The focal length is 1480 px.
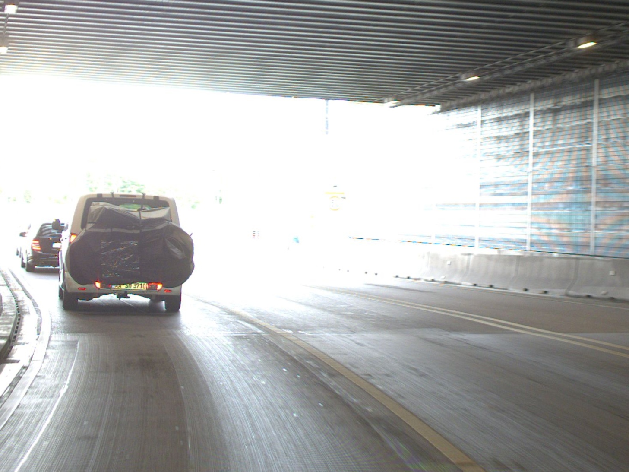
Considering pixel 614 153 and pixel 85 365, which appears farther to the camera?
pixel 614 153

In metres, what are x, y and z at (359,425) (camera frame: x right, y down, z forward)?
(0.33, 1.37, 10.71)

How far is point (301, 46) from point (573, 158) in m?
7.60

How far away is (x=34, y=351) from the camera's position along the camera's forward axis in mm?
16267

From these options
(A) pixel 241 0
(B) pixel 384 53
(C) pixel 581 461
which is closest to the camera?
(C) pixel 581 461

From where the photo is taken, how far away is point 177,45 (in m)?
33.2

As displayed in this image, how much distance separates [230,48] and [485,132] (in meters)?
11.1

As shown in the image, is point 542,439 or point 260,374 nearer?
point 542,439

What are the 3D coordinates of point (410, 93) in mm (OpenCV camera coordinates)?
(2773, -4073, 42571)

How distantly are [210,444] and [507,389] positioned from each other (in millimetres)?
4099

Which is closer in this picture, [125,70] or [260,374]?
[260,374]

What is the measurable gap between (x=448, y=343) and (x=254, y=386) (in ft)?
16.6

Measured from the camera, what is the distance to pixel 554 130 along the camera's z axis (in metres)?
36.9

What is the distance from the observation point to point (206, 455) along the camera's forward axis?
30.9ft

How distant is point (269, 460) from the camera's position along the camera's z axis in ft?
30.2

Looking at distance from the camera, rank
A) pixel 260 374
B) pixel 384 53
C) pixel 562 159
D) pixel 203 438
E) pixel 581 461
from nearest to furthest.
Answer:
pixel 581 461 < pixel 203 438 < pixel 260 374 < pixel 384 53 < pixel 562 159

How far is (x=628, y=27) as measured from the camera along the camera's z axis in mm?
27077

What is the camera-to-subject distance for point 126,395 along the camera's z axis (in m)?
12.5

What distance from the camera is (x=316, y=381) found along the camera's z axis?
13547mm

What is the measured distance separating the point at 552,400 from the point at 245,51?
22.8 meters

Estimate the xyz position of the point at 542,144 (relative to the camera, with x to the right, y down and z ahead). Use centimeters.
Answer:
(581, -231, 3776)

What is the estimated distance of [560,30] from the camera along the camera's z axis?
2842cm

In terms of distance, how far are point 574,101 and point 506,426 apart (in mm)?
26019
